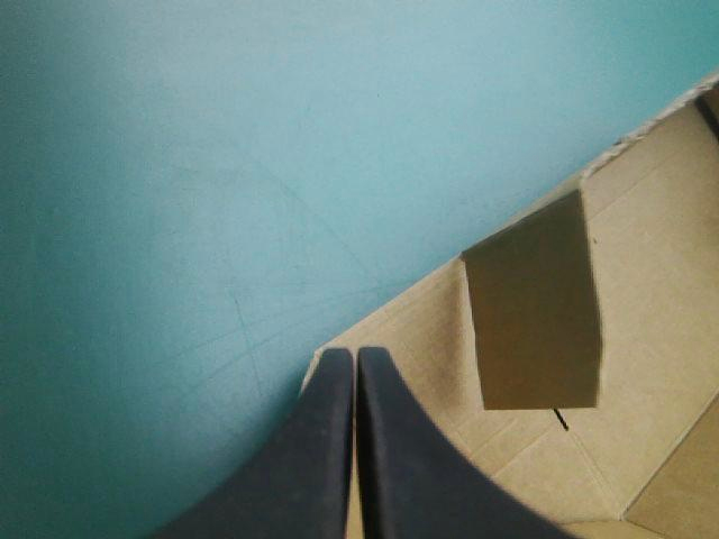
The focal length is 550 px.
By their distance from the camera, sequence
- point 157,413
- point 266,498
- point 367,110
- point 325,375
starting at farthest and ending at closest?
point 367,110 > point 157,413 > point 325,375 > point 266,498

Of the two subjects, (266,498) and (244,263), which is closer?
(266,498)

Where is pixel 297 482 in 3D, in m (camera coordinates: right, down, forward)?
(-0.007, 0.030, 0.070)

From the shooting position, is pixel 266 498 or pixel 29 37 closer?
pixel 266 498

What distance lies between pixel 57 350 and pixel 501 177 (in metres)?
0.32

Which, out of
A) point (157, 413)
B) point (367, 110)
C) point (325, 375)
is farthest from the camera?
point (367, 110)

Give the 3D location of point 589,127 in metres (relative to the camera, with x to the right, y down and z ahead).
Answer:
(0.197, -0.097, 0.472)

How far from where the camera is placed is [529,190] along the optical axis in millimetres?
429

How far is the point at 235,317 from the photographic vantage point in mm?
330

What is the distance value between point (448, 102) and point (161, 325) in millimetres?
273

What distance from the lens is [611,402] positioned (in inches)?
14.27

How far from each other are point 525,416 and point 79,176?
1.004 ft

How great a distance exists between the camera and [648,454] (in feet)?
1.18

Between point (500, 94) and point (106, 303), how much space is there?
0.34 meters

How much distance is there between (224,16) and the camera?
16.32 inches

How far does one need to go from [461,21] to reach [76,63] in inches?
11.99

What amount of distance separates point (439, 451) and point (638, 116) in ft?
1.64

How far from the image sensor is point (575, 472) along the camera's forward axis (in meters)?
0.34

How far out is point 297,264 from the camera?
0.35 m

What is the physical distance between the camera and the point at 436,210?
15.69 inches

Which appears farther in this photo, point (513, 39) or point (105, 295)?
point (513, 39)

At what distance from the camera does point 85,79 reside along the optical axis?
36.4 cm

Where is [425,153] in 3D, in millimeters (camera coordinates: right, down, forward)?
(52, -66, 416)
